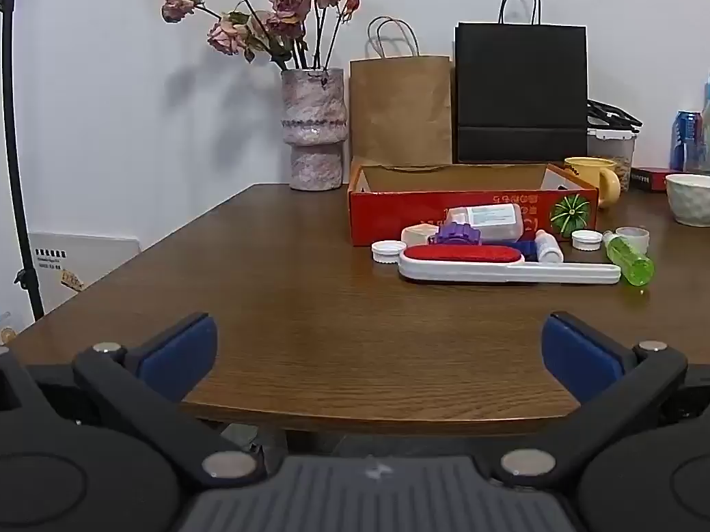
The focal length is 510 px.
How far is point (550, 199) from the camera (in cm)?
63.4
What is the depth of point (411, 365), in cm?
36.9
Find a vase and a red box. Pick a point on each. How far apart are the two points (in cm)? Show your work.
Vase: at (316, 118), depth: about 96.8 cm
Red box: at (389, 199), depth: about 64.0 cm
Difference across the image: about 20.0 cm
Depth difference = 96.8 - 64.0 = 32.8 cm
Total distance = sqrt(difference across the image^2 + depth difference^2) = sqrt(20.0^2 + 32.8^2) = 38.4 cm
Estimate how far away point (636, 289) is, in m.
0.47
